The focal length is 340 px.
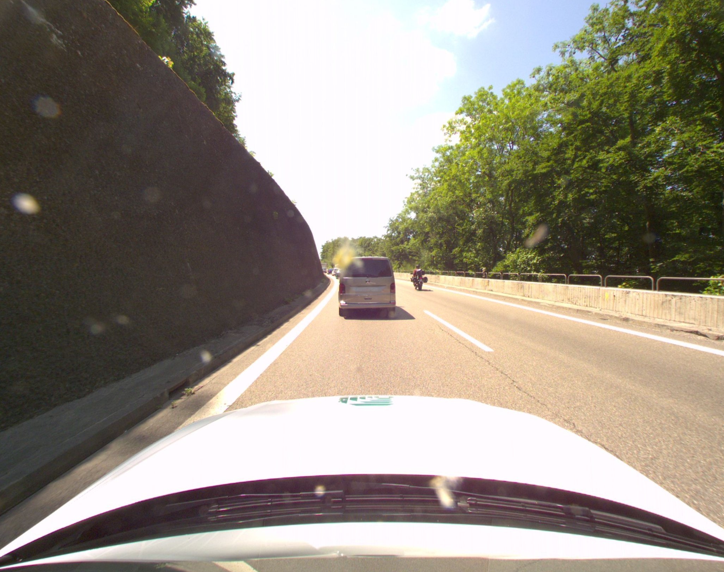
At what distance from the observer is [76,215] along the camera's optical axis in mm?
4344

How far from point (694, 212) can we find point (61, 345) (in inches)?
823

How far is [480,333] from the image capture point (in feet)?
26.8

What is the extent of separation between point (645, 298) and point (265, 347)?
10.3m

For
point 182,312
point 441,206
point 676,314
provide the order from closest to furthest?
point 182,312 < point 676,314 < point 441,206

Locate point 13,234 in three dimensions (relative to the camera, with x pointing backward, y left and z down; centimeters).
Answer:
(-352, 362, -54)

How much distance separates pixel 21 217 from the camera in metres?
3.65

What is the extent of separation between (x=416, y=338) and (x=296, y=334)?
2.80m

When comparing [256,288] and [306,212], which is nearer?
[256,288]

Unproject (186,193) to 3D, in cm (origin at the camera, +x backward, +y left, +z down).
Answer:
(-762, 399, -209)

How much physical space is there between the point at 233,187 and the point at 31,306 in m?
8.52

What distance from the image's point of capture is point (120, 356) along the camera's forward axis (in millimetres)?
4517

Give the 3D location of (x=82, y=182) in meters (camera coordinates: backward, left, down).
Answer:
(-4.64, 3.87, -1.42)

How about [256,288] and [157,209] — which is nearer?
[157,209]

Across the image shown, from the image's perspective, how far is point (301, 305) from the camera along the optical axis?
1383 centimetres

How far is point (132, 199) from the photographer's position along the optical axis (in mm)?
5625

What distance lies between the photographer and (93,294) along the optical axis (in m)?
4.30

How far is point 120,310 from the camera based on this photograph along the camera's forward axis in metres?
4.75

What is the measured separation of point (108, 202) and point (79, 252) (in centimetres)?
111

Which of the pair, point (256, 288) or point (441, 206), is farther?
point (441, 206)

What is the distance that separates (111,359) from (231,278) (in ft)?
15.1

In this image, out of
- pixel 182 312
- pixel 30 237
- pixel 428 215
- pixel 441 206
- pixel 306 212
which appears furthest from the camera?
pixel 441 206

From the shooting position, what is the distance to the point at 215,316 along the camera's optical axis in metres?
7.40
